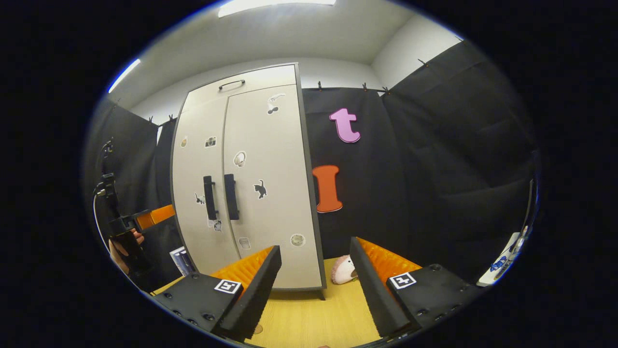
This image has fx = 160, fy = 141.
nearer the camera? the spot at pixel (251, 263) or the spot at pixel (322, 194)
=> the spot at pixel (251, 263)
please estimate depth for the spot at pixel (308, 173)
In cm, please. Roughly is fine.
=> roughly 44cm
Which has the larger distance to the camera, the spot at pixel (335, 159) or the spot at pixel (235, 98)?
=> the spot at pixel (335, 159)
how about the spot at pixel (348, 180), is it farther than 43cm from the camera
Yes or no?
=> yes
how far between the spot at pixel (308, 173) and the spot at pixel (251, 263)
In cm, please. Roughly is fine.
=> roughly 35cm
